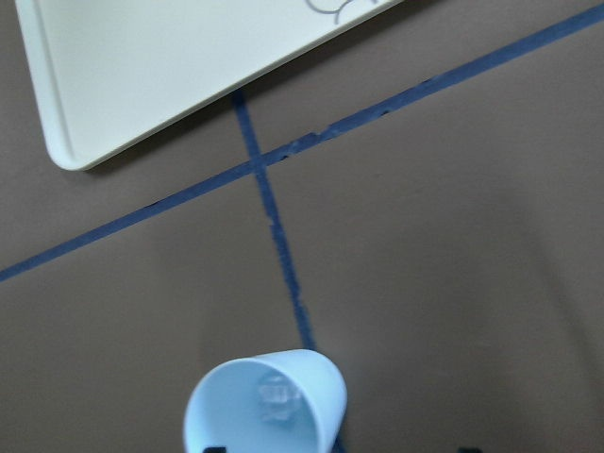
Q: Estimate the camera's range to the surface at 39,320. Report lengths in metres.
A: 0.378 m
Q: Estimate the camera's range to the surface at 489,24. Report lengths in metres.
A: 0.276 m
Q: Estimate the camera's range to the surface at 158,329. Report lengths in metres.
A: 0.337 m
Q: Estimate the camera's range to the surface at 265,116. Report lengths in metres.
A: 0.322 m
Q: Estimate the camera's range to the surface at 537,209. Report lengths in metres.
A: 0.258 m
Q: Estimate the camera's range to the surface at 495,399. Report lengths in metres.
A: 0.257 m
